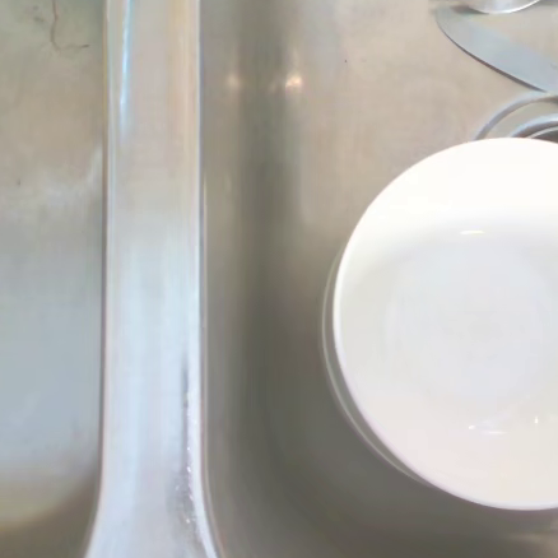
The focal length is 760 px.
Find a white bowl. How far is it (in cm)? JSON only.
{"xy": [512, 307], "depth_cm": 32.4}
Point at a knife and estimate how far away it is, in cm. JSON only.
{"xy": [507, 56], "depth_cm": 41.6}
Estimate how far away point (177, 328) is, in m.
0.227
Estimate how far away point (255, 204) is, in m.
0.403
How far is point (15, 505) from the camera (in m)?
0.395
